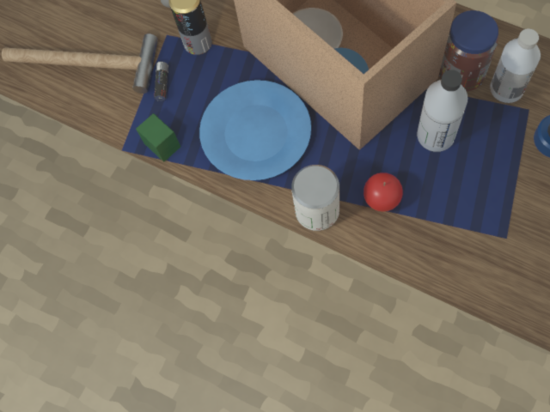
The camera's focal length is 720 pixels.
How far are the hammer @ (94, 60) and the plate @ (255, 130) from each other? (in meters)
about 0.33 meters

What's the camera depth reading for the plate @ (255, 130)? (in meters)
about 1.26 meters

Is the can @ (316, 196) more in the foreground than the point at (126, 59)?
yes

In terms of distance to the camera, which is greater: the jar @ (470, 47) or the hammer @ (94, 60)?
the hammer

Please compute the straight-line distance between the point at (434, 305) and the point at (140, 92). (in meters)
about 1.00 meters

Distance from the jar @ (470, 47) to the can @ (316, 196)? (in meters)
about 0.35 meters

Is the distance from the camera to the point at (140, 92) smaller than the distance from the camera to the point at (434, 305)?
yes

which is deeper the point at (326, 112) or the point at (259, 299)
the point at (259, 299)

